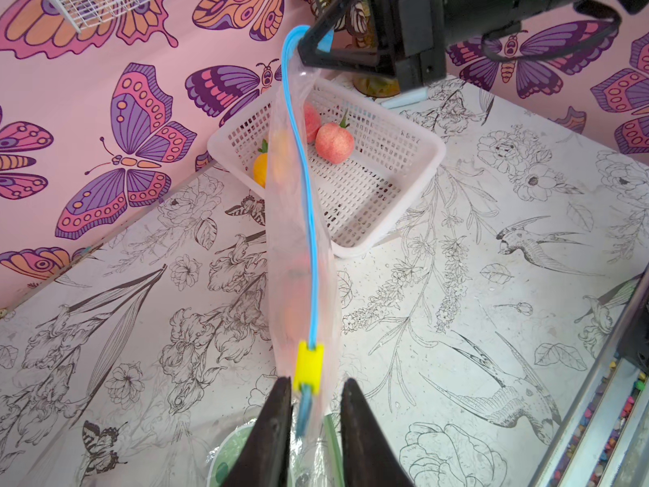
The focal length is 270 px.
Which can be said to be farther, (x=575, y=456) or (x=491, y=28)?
(x=575, y=456)

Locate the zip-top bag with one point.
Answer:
(300, 260)

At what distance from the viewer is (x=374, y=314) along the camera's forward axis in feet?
1.427

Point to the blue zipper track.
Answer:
[307, 189]

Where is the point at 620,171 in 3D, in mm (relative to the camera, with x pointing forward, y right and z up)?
(519, 551, 126)

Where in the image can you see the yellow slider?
[309,365]

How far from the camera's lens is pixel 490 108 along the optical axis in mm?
619

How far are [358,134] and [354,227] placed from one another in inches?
7.34

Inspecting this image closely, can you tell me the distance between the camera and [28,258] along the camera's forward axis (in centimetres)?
47.4

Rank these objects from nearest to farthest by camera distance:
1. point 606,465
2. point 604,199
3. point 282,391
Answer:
point 282,391 < point 606,465 < point 604,199

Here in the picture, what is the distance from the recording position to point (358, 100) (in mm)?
508

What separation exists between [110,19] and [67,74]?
97 mm

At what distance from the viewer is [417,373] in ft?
1.290

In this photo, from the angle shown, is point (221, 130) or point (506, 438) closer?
point (506, 438)

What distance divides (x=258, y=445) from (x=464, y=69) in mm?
844

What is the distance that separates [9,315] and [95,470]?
316mm

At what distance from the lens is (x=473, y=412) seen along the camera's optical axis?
1.212ft

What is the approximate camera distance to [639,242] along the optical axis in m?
0.456

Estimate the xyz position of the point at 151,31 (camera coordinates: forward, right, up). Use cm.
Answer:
(41.8, -27.2, 31.4)

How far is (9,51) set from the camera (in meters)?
0.328
